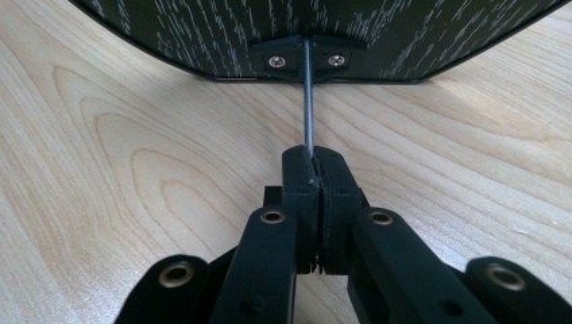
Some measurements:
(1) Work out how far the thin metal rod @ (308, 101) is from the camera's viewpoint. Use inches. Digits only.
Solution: 3.9
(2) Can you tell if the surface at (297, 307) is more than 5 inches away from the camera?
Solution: no
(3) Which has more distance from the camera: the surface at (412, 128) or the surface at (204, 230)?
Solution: surface at (412, 128)
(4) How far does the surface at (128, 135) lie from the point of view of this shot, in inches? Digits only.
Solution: 5.0
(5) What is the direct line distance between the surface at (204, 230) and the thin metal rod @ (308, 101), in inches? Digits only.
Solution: 2.3
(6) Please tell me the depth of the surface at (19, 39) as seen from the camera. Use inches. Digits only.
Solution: 6.3
